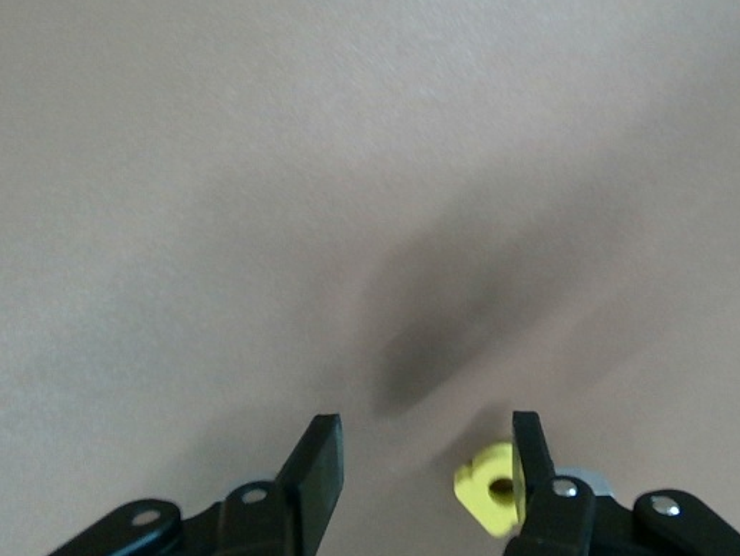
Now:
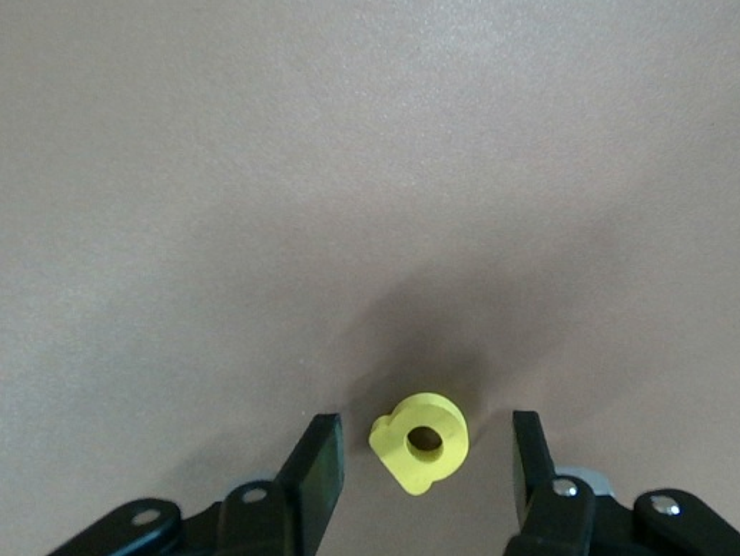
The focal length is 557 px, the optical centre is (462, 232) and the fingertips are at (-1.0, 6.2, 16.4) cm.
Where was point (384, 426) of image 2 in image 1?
[467, 479]
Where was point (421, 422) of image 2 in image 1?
[500, 473]
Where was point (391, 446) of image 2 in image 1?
[476, 496]
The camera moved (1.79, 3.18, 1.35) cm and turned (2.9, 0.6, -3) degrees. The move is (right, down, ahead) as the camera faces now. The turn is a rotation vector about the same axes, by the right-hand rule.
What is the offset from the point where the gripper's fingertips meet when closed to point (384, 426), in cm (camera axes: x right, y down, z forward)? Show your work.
In image 1: (467, 479)
Lens distortion: small
With the camera's turn undone = (467, 479) rotated by (-2.9, -0.6, 3) degrees = (447, 513)
Shift in y = 513 - 426 = 87 px
Pixels from centre = 513 - 232 = 281 px
Depth = (focal length · move down - pixels from centre · move ahead) / shift = (557 · 3.18 - 281 · 1.35) / 87 = (1771.26 - 379.35) / 87 = 1391.91 / 87 = 16.0 cm
Right of the camera = (x - centre x) · depth / focal length = (384 - 462) · 16.0 / 557 = -2.2 cm
Down from the camera = (y - centre y) · depth / focal length = (426 - 232) · 16.0 / 557 = 5.6 cm
Offset = (right, down, depth) - fingertips = (-2.2, 5.6, 16.0) - (-1.0, 6.2, 16.4) = (-1.2, -0.6, -0.4) cm
Between the fingers? yes
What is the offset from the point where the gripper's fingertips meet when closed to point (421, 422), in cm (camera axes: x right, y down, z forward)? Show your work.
In image 1: (500, 473)
Lens distortion: small
With the camera's turn undone = (500, 473) rotated by (-2.9, -0.6, 3) degrees = (481, 509)
Shift in y = 509 - 422 = 87 px
Pixels from centre = 509 - 232 = 277 px
Depth = (focal length · move down - pixels from centre · move ahead) / shift = (557 · 3.18 - 277 · 1.35) / 87 = (1771.26 - 373.95) / 87 = 1397.31 / 87 = 16.1 cm
Right of the camera = (x - centre x) · depth / focal length = (421 - 462) · 16.1 / 557 = -1.2 cm
Down from the camera = (y - centre y) · depth / focal length = (422 - 232) · 16.1 / 557 = 5.5 cm
Offset = (right, down, depth) - fingertips = (-1.2, 5.5, 16.1) - (-1.0, 6.2, 16.4) = (-0.2, -0.7, -0.3) cm
Between the fingers? yes
